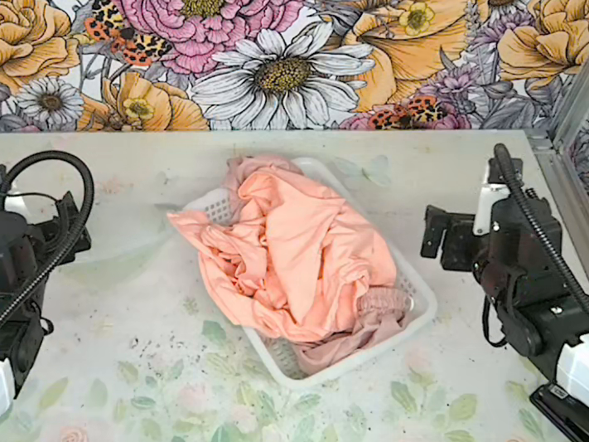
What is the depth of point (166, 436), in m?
0.870
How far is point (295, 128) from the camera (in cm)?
128.3
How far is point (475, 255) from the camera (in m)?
0.726
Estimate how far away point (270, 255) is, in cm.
91.5
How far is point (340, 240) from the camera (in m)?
0.887
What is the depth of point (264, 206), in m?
0.978
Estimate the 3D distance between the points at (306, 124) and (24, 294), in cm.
81.5
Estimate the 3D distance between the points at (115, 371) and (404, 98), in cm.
73.6
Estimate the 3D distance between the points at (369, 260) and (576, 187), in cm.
58.0
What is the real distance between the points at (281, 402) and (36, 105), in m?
0.731
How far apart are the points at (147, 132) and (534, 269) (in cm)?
82.6
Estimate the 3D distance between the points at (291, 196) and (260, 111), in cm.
35.1
